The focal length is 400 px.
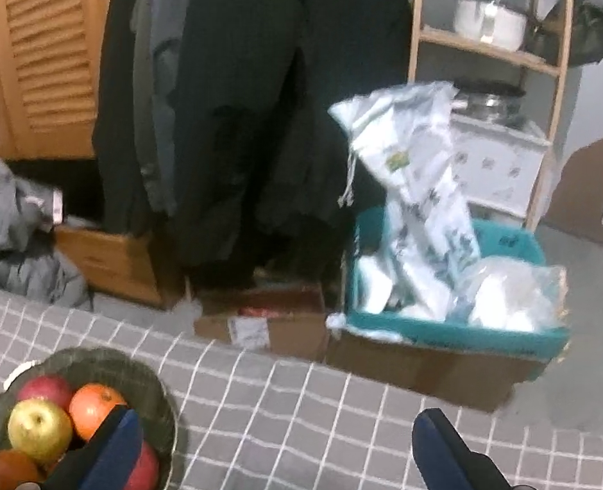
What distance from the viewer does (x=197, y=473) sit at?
301 mm

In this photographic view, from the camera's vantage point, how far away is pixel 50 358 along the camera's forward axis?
0.36 meters

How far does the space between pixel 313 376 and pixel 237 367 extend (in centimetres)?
8.2

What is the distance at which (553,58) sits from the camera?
60.4cm

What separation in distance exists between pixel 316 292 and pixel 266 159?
324 millimetres

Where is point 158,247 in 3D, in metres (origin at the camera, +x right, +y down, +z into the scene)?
(-0.330, -0.001, 0.875)

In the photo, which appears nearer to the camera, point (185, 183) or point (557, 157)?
point (185, 183)

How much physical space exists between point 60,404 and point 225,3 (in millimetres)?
531

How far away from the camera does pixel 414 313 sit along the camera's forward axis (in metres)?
0.57

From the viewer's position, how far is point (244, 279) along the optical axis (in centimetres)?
92.8

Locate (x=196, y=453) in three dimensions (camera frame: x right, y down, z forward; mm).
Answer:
(-97, 191, 322)

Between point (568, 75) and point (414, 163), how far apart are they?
2.212ft

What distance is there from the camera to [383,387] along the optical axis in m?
0.38

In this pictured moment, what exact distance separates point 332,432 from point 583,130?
5.116 ft

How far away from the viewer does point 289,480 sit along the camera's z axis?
300mm

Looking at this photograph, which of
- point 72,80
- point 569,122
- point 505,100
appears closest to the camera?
point 72,80

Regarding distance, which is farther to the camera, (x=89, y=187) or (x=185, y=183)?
(x=89, y=187)

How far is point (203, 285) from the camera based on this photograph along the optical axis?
908 millimetres

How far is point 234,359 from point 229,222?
278 millimetres

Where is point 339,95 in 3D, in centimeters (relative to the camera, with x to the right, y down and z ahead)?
(5.8, -22.4, 55.9)

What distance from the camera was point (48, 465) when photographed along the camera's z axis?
0.846 feet

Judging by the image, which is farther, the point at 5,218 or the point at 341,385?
the point at 5,218

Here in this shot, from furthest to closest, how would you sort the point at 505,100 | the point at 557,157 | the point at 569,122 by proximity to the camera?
the point at 557,157 → the point at 569,122 → the point at 505,100
